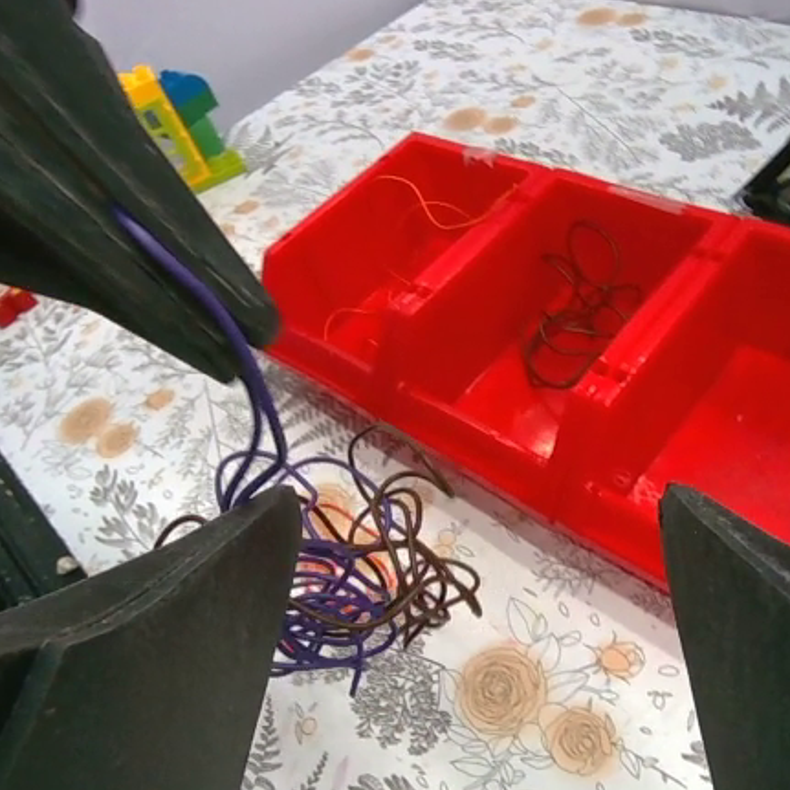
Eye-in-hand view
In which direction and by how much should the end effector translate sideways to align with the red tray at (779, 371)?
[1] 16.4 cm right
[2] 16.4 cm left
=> 1
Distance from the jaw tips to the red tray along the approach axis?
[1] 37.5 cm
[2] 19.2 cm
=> 2
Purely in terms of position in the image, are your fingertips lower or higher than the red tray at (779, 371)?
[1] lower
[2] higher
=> 1
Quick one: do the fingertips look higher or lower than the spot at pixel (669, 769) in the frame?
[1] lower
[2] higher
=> 2
